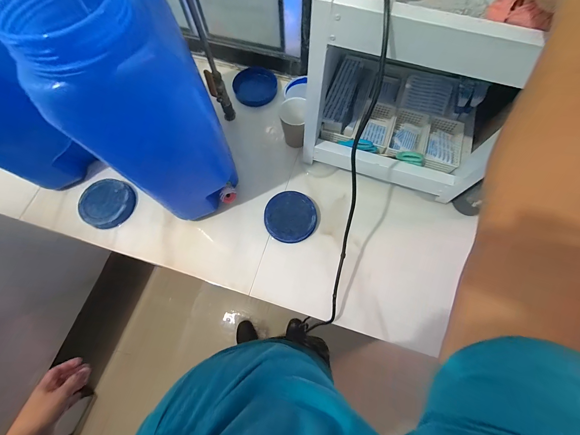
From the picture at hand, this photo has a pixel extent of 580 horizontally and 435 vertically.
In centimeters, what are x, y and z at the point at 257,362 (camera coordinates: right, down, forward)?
(-5.2, 23.2, 39.7)

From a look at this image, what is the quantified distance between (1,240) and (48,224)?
0.299 m

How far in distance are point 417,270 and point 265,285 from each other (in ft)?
1.224

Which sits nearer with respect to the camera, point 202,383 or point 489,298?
point 489,298

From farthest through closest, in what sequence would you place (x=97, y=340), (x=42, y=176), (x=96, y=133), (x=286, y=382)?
(x=97, y=340) → (x=42, y=176) → (x=286, y=382) → (x=96, y=133)

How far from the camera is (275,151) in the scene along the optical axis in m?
0.701

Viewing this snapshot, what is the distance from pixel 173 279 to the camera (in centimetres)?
150.7

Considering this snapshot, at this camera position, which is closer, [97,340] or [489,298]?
[489,298]

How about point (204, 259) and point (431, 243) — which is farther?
point (204, 259)

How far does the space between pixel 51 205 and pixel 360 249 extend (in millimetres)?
769

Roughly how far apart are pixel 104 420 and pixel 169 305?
0.577 meters

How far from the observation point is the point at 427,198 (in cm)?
60.7

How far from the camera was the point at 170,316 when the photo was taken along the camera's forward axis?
1.494 metres

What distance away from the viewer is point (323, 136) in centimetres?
57.9

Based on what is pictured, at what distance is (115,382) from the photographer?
4.251 ft

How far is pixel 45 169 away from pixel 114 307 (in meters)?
1.047

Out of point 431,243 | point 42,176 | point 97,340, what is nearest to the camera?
point 431,243

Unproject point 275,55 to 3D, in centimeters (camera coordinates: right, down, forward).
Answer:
(-4.1, -45.6, 70.2)

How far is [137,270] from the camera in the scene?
138.9 cm

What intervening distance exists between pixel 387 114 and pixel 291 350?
1.855 feet

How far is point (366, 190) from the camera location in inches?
23.81

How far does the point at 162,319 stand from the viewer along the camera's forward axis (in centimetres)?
146.9

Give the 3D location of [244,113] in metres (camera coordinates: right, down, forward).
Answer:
(-0.128, -0.290, 0.697)
